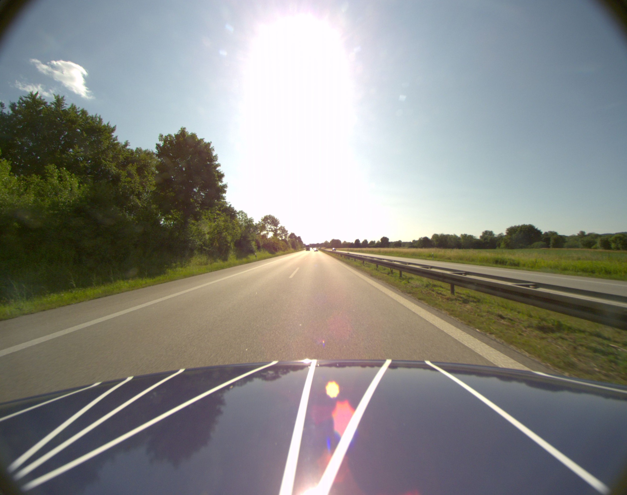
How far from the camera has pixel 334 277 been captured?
12.1 m

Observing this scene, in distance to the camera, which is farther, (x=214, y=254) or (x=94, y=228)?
(x=214, y=254)

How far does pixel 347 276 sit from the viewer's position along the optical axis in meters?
12.5

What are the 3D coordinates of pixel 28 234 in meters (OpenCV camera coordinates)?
(-12.51, -0.66, 9.61)

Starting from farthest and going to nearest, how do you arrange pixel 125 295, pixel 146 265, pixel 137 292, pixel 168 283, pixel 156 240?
pixel 156 240
pixel 146 265
pixel 168 283
pixel 137 292
pixel 125 295

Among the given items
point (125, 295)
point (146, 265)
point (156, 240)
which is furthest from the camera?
point (156, 240)

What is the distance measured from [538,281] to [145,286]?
1946cm

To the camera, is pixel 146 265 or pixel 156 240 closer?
pixel 146 265

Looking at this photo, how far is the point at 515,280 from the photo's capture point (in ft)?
37.5

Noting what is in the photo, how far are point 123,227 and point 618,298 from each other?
76.4 feet

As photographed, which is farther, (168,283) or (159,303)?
(168,283)

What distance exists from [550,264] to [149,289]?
30.0 meters

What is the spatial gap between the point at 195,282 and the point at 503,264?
28594 millimetres

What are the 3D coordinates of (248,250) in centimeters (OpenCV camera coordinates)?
(-1190, 2, 3966)

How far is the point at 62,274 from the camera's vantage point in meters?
10.2

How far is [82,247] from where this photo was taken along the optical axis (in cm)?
1146

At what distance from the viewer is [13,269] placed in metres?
8.74

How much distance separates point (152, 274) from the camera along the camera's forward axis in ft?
47.8

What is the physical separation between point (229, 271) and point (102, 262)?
715 cm

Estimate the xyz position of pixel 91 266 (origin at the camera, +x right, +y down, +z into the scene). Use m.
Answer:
(-11.91, 0.88, 11.75)

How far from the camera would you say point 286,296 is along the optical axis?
760 centimetres

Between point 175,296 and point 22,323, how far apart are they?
3.42 meters

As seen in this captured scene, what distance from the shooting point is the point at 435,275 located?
316 inches
